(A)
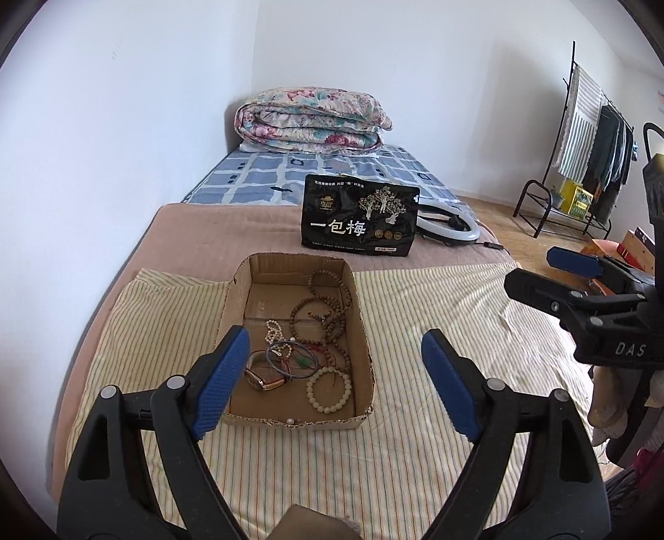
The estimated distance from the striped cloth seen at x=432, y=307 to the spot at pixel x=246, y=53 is 150 cm.
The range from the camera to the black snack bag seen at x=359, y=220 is 51 cm.
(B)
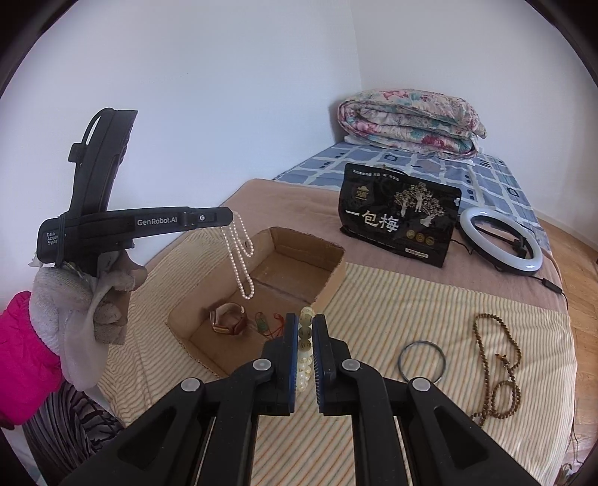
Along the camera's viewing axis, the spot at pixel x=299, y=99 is 80 cm out.
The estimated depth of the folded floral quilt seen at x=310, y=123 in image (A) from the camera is 105 cm.
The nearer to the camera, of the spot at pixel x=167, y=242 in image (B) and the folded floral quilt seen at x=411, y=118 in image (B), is the spot at pixel x=167, y=242 in image (B).
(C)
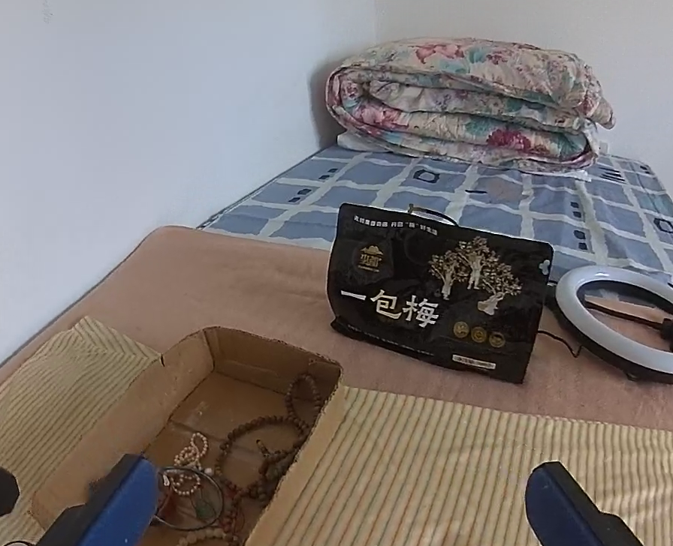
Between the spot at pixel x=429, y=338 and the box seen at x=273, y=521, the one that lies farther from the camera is the spot at pixel x=429, y=338.
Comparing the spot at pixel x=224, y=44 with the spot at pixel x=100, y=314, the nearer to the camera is the spot at pixel x=100, y=314.
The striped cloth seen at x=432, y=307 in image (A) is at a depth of 44 cm.
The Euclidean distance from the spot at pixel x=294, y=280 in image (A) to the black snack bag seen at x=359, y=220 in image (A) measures 18 cm.
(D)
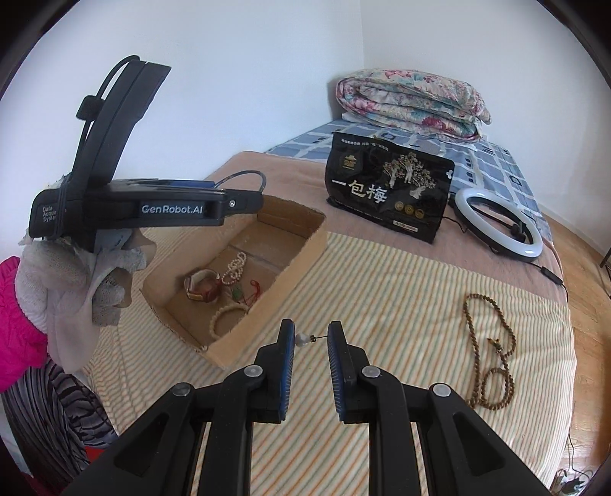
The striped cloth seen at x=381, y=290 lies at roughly 32 cm from the camera.
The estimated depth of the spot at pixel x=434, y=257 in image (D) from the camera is 36 cm.
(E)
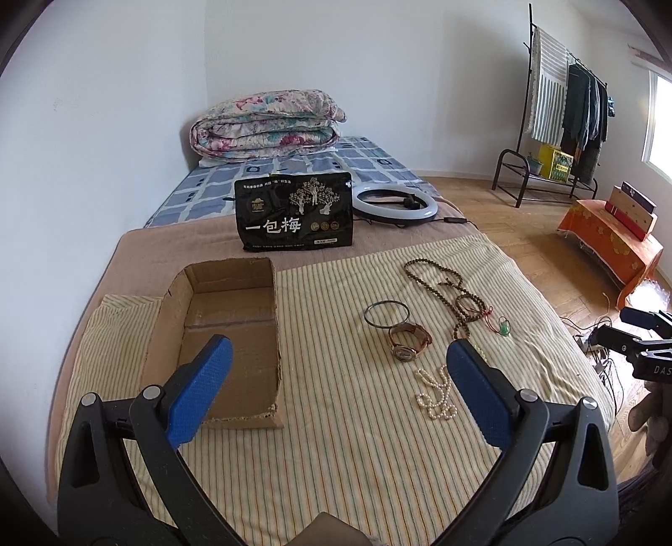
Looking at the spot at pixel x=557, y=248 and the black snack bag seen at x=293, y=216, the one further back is the spot at pixel x=557, y=248.
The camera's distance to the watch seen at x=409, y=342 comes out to 36 cm.
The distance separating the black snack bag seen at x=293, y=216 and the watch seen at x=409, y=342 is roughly 32 cm.
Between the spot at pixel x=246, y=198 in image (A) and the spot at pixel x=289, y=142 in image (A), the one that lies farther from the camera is the spot at pixel x=289, y=142 in image (A).
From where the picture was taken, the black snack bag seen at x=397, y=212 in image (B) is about 40 cm away.
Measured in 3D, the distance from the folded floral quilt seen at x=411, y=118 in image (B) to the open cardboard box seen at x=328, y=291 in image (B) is 100 cm.
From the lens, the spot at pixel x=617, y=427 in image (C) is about 38 cm away.
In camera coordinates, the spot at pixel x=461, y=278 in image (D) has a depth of 32 cm.
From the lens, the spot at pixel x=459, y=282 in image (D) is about 31 cm away.
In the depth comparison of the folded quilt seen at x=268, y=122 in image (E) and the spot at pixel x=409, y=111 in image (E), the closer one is the folded quilt seen at x=268, y=122 in image (E).
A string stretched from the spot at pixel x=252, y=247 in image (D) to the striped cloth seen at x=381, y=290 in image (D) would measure 22 cm.
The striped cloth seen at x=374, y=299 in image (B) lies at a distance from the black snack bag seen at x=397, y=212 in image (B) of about 17 cm.
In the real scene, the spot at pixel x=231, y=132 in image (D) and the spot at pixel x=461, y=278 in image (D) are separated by 73 cm, point to point.
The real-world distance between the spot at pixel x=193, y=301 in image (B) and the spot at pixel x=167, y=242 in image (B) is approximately 32 cm.
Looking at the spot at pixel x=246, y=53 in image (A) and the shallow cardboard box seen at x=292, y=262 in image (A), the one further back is the spot at pixel x=246, y=53 in image (A).
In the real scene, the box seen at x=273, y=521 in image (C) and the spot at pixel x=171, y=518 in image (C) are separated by 9 cm, point to point.
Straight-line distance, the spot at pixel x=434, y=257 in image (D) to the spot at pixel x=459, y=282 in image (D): 7 cm.
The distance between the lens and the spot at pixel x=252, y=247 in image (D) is 39 cm.
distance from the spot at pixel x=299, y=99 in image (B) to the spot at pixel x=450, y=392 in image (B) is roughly 104 cm
